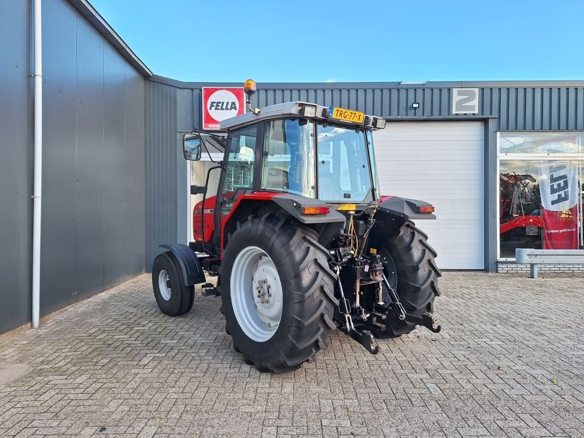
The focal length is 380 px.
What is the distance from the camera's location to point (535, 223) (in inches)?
344

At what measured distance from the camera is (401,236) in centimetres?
404

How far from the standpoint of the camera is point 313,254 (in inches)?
124

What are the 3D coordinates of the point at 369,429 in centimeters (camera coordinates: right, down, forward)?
(52, 141, 255)

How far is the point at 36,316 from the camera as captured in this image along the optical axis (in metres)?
4.74

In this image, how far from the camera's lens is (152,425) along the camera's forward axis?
2.60 metres

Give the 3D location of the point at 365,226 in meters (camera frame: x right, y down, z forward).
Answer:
(0.73, 0.07, 3.81)

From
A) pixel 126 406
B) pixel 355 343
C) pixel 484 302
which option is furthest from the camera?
pixel 484 302

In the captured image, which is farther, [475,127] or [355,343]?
[475,127]

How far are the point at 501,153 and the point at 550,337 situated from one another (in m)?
5.37

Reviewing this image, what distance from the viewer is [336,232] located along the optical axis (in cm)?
346

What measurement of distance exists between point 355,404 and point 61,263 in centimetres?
462

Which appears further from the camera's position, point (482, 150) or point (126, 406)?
point (482, 150)

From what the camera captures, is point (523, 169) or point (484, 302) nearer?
point (484, 302)

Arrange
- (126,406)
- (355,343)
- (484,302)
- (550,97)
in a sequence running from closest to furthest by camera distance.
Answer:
(126,406) → (355,343) → (484,302) → (550,97)

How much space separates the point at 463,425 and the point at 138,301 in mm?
5036

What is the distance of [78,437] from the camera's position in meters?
2.45

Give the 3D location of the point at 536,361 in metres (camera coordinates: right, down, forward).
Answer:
(2.38, 1.39, 3.71)

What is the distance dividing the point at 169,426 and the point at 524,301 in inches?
227

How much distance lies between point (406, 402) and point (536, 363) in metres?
1.67

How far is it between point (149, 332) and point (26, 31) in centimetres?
397

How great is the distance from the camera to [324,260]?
319cm

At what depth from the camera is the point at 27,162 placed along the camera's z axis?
468 centimetres
